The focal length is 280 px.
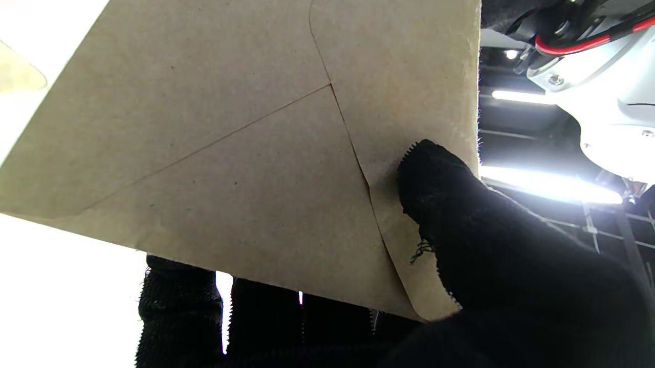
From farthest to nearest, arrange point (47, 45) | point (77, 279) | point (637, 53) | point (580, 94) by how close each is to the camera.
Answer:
point (77, 279)
point (47, 45)
point (580, 94)
point (637, 53)

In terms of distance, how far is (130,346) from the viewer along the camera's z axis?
1.332 feet

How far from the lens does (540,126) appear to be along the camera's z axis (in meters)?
3.209

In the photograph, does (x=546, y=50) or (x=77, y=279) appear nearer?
(x=546, y=50)

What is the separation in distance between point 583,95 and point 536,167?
3.484 metres

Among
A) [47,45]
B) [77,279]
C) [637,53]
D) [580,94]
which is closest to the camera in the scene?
[637,53]

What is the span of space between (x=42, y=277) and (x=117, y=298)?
93 mm

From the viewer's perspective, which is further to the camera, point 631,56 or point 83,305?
point 83,305

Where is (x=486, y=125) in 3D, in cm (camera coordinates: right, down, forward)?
(214.9, -76.6, 364.4)

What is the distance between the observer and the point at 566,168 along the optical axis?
2835mm

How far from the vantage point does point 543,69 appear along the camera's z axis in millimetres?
216

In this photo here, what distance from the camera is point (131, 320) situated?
0.400m

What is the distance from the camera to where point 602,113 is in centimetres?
20.4

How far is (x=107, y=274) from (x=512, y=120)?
4147mm

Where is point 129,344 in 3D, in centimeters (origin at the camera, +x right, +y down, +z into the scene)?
(-28.2, 23.5, 40.4)

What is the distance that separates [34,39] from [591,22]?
18.03 inches

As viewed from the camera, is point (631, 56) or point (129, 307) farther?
point (129, 307)

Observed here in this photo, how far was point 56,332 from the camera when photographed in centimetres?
33.2

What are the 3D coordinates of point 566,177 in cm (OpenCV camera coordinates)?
(245.0, -6.8, 277.6)

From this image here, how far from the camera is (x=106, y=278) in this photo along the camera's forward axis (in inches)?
14.25

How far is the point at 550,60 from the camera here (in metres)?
0.207

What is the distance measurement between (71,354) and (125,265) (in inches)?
4.83

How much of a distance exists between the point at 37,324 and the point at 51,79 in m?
0.276
